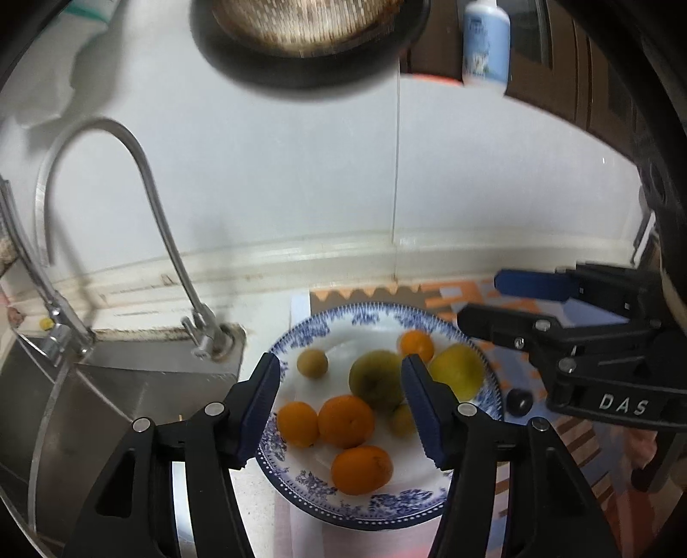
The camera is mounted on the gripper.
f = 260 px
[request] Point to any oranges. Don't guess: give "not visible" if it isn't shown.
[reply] (x=345, y=421)
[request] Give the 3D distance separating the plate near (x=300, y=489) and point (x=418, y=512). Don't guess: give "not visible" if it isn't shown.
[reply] About 3.3 inches
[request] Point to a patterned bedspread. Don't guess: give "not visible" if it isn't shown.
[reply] not visible
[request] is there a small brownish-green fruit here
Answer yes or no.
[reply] Yes
